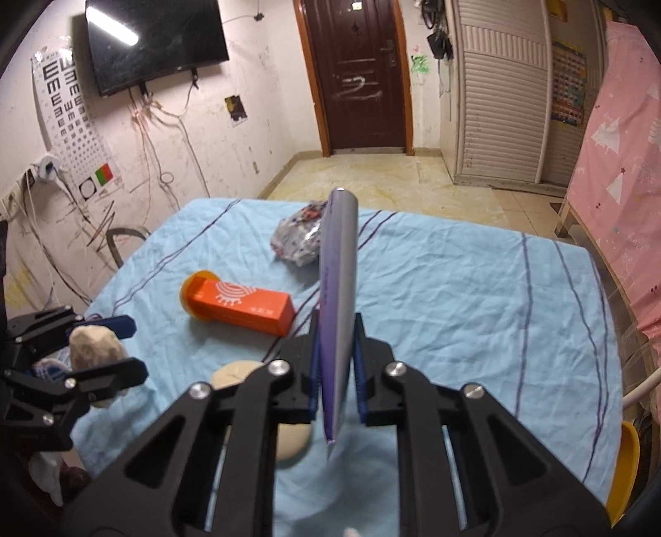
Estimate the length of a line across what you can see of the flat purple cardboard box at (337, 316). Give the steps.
True span ≈ 1.4 cm
Opposite edges: (319, 316), (355, 316)
Span in the image = 355 − 319 = 36 px
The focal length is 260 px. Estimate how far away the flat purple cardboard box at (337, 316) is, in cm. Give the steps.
Depth = focal length × true span / span in the image = 260 × 1.4 / 36 = 10.1 cm
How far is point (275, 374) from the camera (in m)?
0.075
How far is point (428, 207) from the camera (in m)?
1.581
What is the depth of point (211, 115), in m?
1.234
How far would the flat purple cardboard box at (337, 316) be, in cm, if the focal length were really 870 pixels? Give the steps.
Depth = focal length × true span / span in the image = 870 × 1.4 / 36 = 33.8 cm
